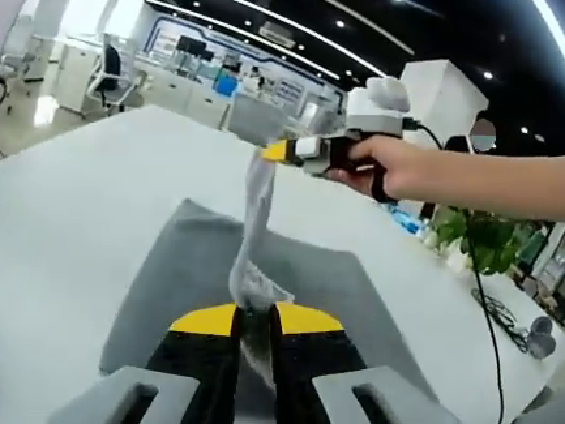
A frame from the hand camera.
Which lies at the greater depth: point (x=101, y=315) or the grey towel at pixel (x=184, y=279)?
Of point (x=101, y=315) and the grey towel at pixel (x=184, y=279), the more remote from the camera is the grey towel at pixel (x=184, y=279).

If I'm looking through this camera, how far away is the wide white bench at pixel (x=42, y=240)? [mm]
The wide white bench at pixel (x=42, y=240) appears at a camera distance of 209 millimeters.

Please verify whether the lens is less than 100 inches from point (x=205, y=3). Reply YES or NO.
NO.

